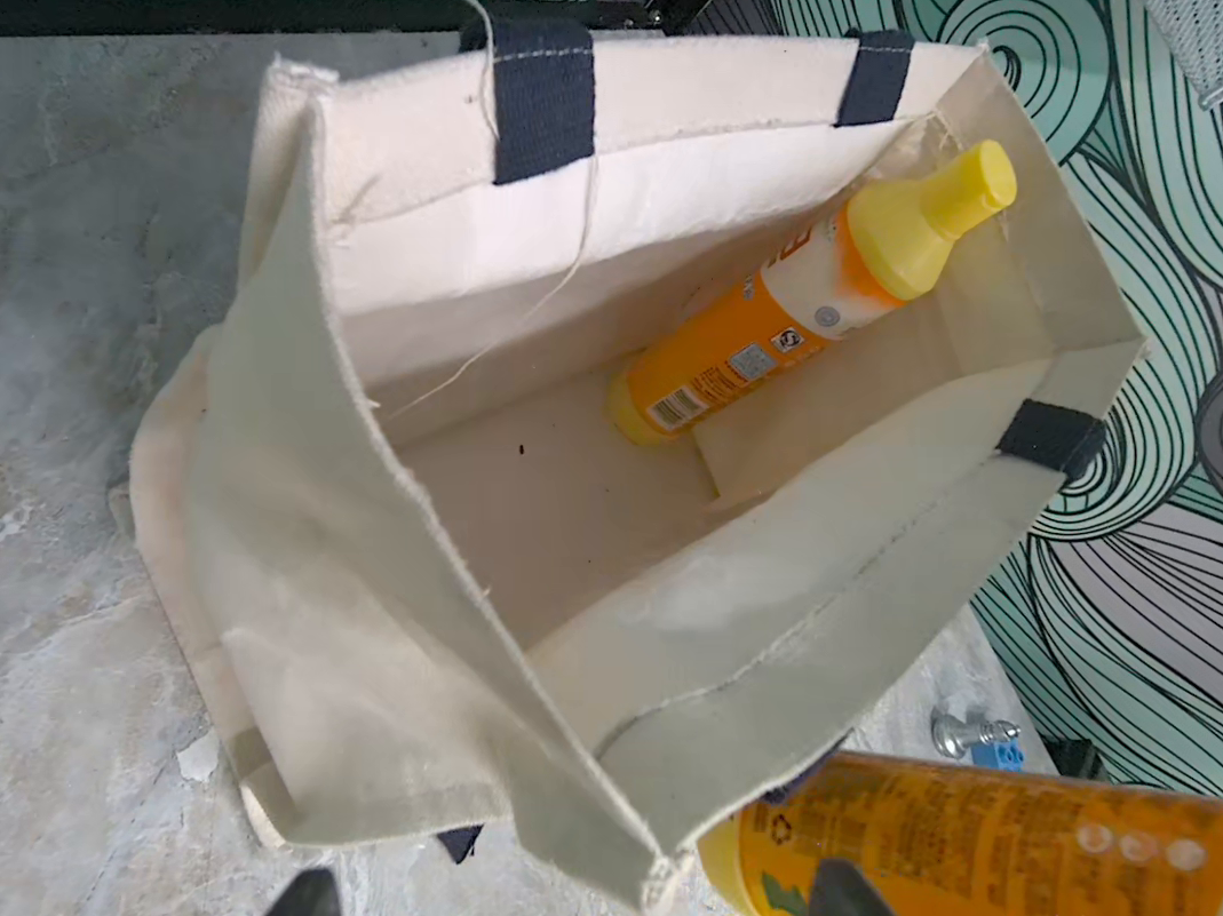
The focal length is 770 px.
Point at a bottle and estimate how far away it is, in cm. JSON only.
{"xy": [866, 259], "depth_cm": 33.9}
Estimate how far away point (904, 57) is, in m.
0.293
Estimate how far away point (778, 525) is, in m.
0.244
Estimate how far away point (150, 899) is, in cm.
27.8
